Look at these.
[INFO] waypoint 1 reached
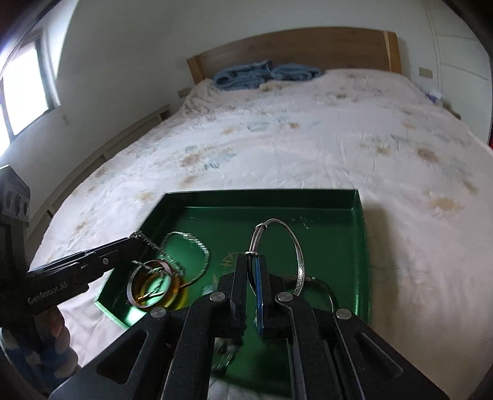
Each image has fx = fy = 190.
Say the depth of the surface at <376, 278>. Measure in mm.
150 mm.
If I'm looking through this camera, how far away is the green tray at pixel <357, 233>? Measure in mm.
188 mm.
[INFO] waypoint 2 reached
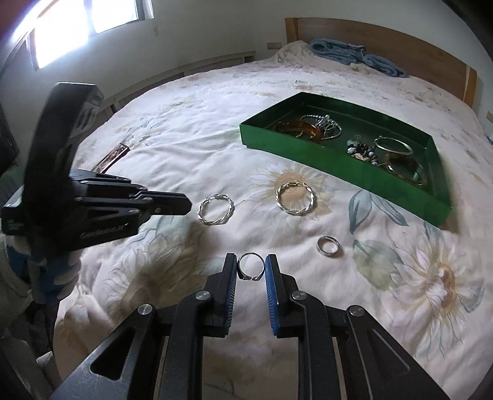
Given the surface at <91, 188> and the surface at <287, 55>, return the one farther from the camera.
The surface at <287, 55>.
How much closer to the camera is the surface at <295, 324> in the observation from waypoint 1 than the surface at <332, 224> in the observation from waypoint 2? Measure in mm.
106 mm.
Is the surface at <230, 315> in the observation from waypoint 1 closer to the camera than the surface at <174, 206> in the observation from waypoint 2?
Yep.
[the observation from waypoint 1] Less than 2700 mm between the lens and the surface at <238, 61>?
Yep.
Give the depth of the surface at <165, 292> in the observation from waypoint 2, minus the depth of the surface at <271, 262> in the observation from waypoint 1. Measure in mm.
-61 mm.
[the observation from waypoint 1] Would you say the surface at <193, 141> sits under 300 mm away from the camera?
Nope.
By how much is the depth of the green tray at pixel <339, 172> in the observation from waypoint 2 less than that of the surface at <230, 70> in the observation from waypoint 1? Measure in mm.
876 mm.
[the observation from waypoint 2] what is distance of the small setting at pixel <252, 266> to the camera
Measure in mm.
151 mm.
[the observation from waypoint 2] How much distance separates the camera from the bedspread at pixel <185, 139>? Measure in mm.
320 mm.
